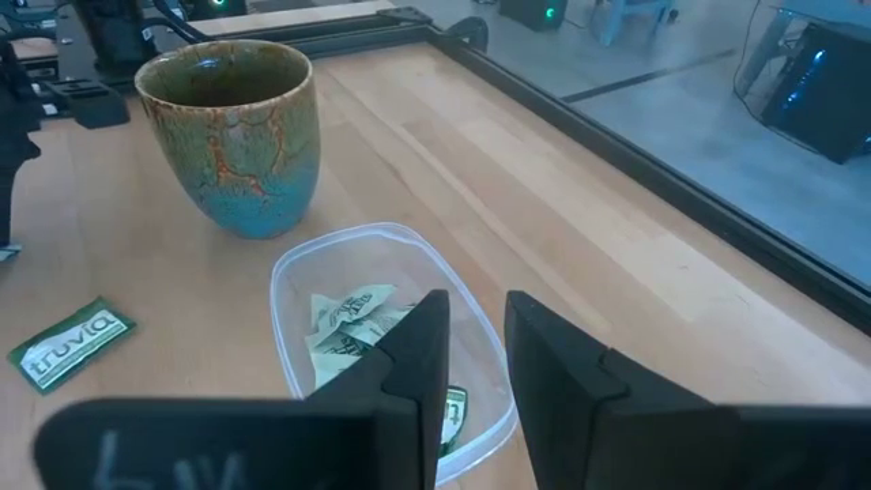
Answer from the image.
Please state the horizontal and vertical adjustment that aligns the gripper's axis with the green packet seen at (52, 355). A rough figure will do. left 0.22 m / down 0.09 m
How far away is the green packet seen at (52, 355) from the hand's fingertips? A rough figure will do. approx. 0.26 m
